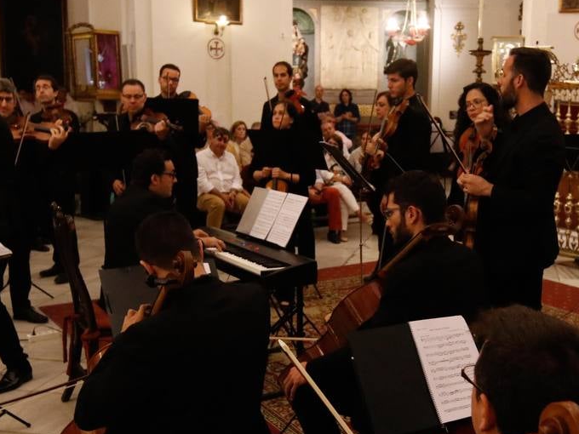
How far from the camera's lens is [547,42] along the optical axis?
12644 mm

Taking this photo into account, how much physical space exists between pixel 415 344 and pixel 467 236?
172 cm

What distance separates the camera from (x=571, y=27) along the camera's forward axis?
1247cm

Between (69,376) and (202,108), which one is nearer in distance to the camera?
(69,376)

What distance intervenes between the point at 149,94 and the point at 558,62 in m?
5.81

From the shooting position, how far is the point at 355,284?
7.07 meters

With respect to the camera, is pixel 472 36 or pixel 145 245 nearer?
pixel 145 245

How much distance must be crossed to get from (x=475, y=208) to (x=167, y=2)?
750 centimetres

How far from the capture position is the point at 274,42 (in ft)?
37.4

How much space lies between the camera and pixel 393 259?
121 inches

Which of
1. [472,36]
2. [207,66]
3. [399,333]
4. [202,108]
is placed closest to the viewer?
[399,333]

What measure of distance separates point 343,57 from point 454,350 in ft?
51.0

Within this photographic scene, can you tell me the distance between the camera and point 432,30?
17178 millimetres

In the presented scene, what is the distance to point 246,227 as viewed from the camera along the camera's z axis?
191 inches

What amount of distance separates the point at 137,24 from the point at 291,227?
668 cm

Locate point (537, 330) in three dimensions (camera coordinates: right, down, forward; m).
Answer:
(0.43, 0.20, 1.39)

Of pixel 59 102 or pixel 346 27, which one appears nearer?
pixel 59 102

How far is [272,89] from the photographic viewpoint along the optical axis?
11584 mm

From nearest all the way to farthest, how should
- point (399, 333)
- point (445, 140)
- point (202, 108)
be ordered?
point (399, 333)
point (445, 140)
point (202, 108)

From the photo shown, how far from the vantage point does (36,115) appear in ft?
23.3

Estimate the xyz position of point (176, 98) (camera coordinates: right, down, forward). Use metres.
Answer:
(-0.88, -0.93, 6.49)

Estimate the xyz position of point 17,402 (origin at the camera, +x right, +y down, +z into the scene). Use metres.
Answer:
(-1.51, 1.03, 4.61)

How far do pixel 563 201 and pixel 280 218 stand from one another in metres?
4.71
